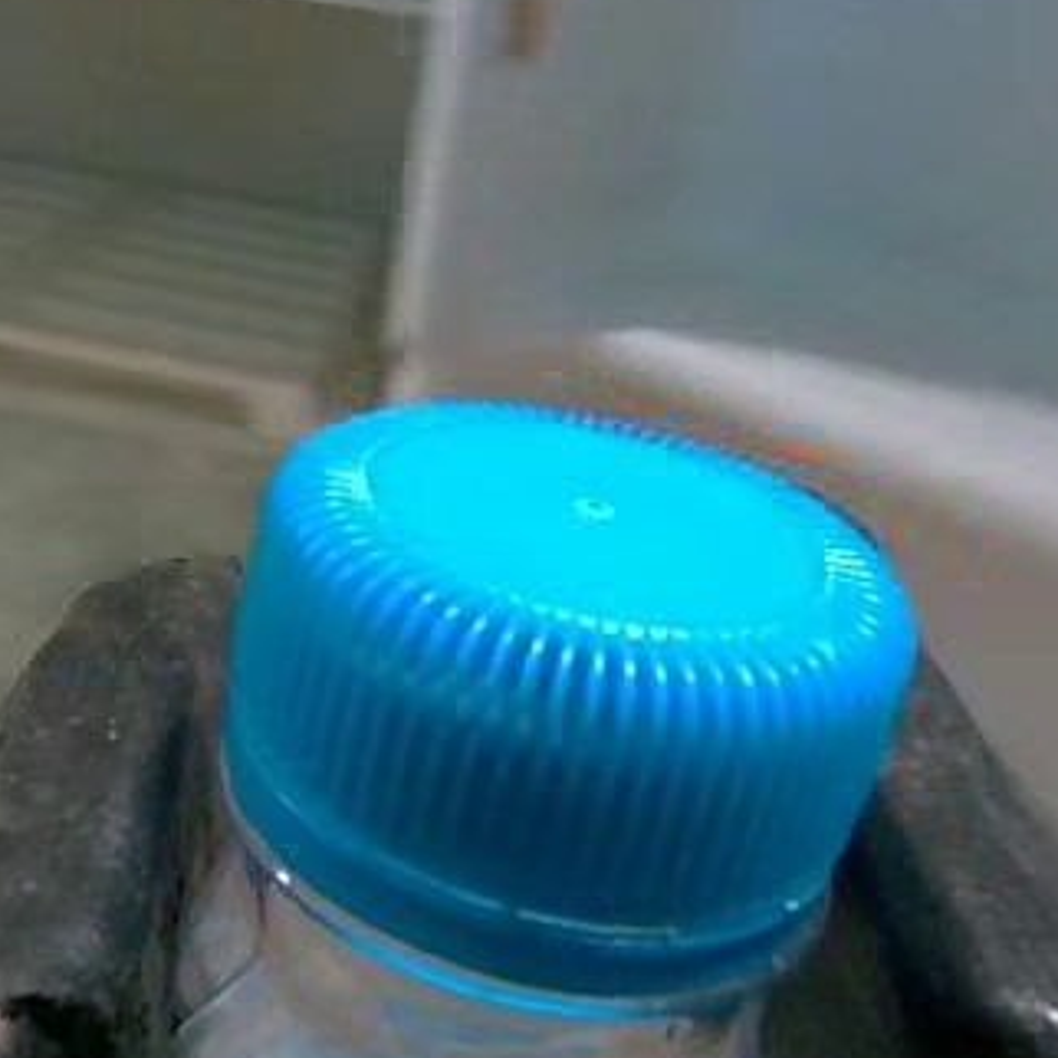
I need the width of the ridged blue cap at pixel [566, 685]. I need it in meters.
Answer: 0.03 m.
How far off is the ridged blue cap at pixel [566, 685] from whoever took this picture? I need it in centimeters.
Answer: 6 cm.
